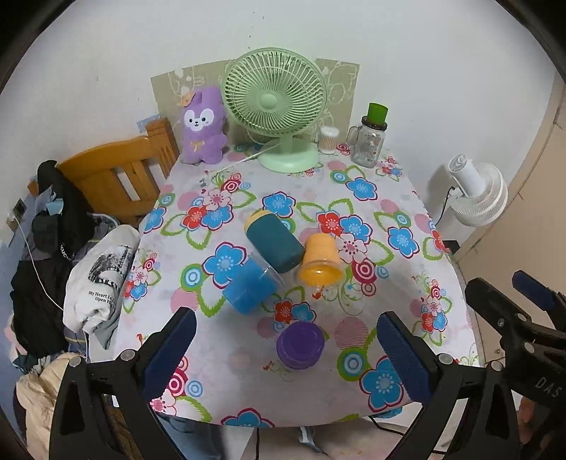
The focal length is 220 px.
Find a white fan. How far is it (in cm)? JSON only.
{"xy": [468, 208], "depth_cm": 59.3}
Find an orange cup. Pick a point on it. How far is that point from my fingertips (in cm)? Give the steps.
Where the fingertips would meet: pixel (284, 303), depth: about 13.1 cm
Orange cup: pixel (317, 265), depth: about 34.4 cm
Ahead = object depth - fingertip depth = 34.4 - 13.1 = 21.3 cm
Right of the fingertips: about 5.2 cm
Down from the fingertips: about -0.4 cm
Straight-line distance = sqrt(ahead^2 + right^2 + down^2) = sqrt(21.3^2 + 5.2^2 + (-0.4)^2) = 21.9 cm
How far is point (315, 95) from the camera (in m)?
0.345
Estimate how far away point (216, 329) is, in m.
0.327
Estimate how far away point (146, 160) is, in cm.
62.0
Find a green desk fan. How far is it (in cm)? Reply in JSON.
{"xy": [274, 91], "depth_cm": 33.1}
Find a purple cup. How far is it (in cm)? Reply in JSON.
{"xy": [299, 347], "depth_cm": 24.4}
